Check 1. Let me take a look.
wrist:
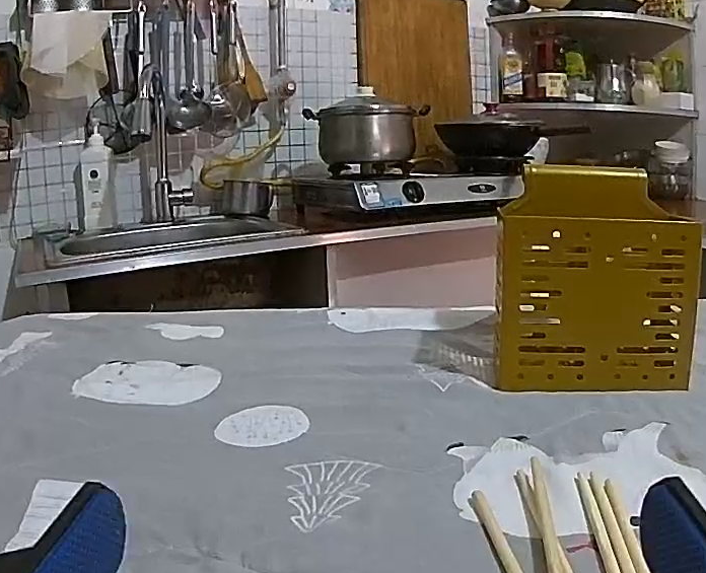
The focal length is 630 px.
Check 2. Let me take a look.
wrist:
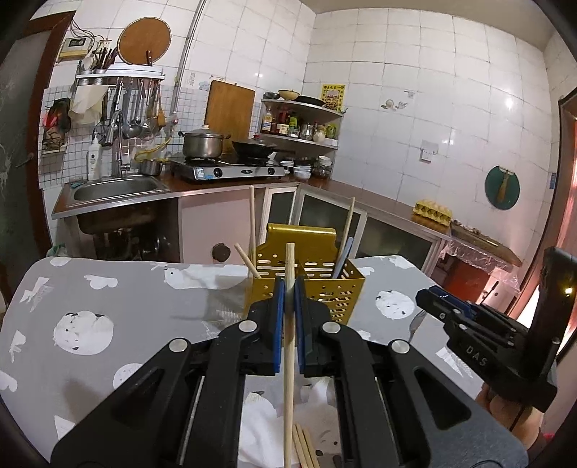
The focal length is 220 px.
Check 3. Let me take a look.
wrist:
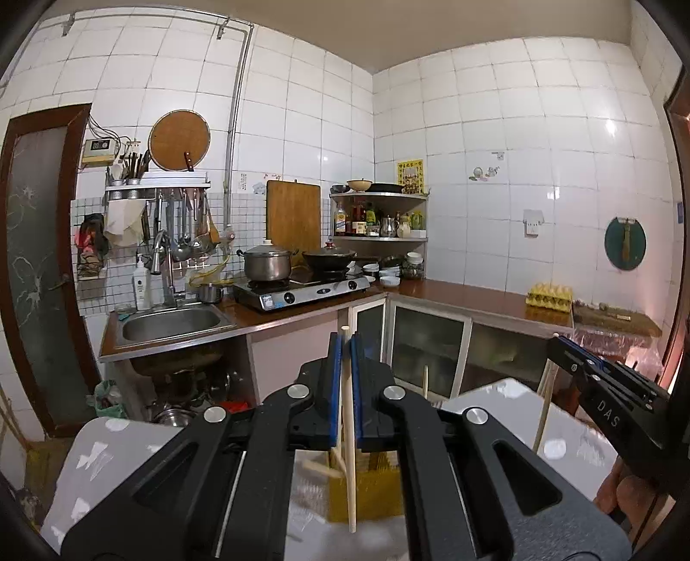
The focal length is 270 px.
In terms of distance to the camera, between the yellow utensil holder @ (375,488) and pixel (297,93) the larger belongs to pixel (297,93).
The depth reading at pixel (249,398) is 1.11 m.
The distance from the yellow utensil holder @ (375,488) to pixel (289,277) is 1.30 m.
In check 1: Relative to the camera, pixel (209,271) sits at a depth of 1.23 m.
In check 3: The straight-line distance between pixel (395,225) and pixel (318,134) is 0.90 m.
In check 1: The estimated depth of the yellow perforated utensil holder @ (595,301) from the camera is 0.42 m.
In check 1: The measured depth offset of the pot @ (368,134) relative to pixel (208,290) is 0.25 m.
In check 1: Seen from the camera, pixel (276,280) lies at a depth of 1.32 m.
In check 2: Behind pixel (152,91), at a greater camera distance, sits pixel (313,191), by 0.55 m.
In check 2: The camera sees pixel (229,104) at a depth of 1.48 m.
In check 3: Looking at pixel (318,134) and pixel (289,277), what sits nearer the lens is pixel (289,277).
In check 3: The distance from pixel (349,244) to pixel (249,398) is 1.40 m.
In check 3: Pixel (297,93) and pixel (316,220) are 0.98 m apart.
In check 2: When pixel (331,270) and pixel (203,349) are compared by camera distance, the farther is pixel (331,270).
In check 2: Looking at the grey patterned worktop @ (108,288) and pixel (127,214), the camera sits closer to the grey patterned worktop @ (108,288).
